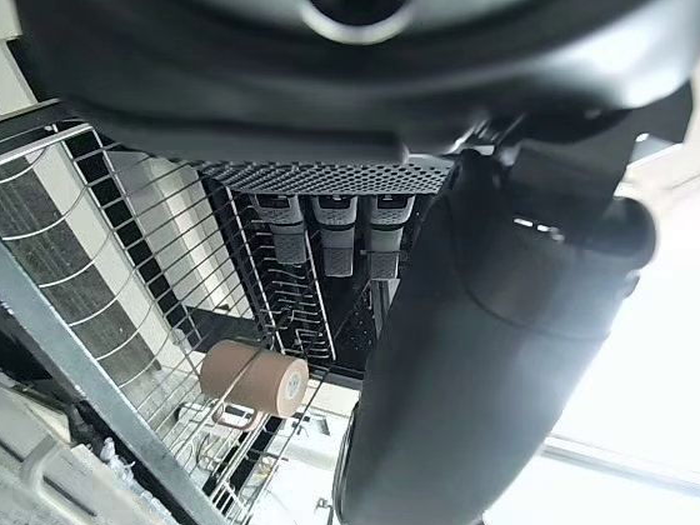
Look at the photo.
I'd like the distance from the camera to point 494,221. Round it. 2 in
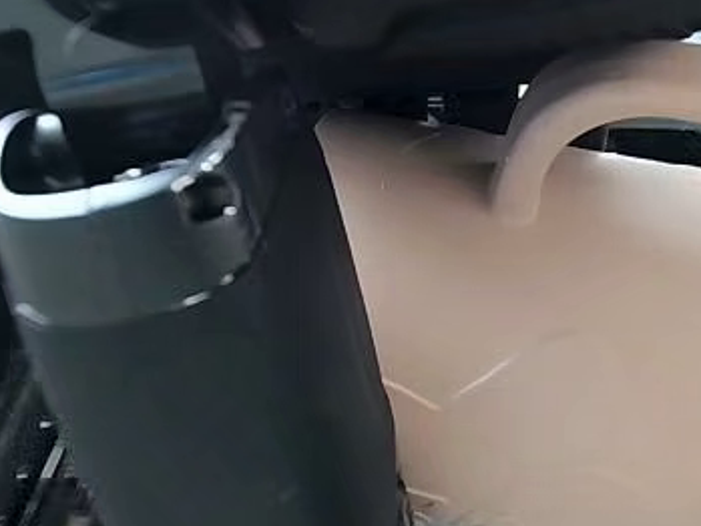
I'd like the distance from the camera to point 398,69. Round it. 3 in
